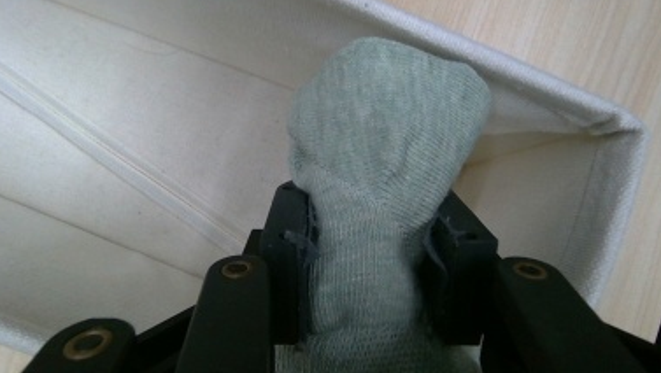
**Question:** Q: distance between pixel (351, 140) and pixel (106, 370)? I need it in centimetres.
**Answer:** 6.6 centimetres

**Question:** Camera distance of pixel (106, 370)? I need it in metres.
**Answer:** 0.052 metres

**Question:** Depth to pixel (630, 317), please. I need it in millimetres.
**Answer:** 192 millimetres

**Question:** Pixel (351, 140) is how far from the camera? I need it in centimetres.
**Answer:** 9.3 centimetres

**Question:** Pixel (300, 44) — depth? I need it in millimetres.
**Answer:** 125 millimetres

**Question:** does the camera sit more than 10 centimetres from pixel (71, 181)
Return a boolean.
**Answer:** True

